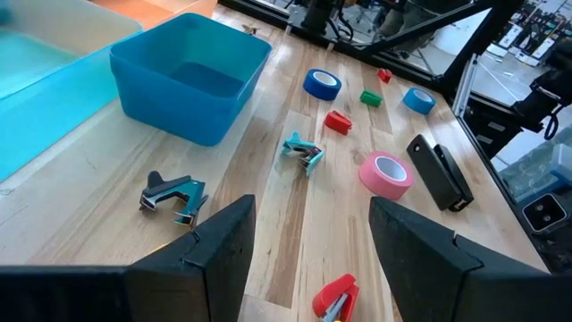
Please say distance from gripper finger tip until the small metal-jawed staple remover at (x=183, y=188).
approx. 16.6 centimeters
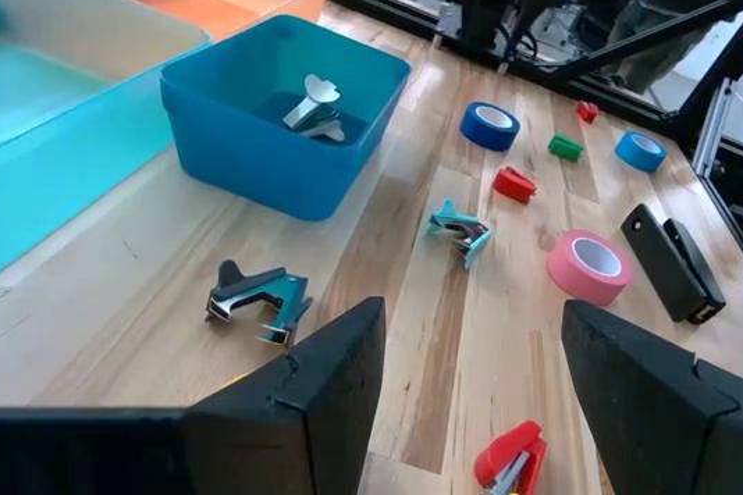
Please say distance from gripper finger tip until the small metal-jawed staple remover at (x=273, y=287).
approx. 16.6 centimeters
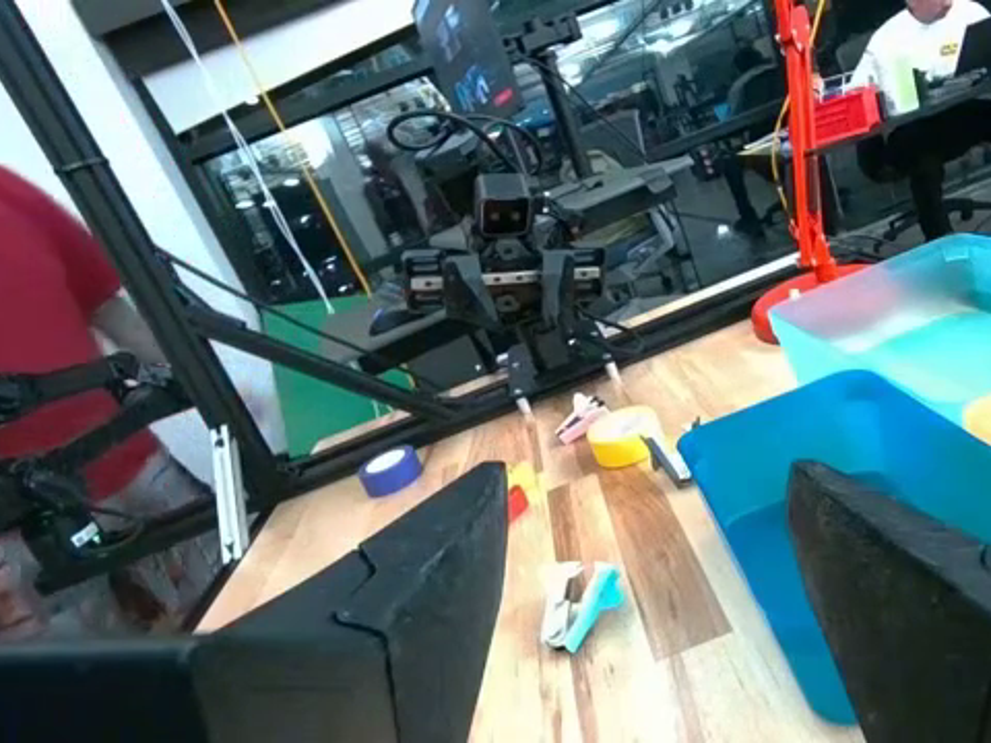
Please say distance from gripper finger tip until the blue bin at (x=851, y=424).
approx. 34.5 centimeters
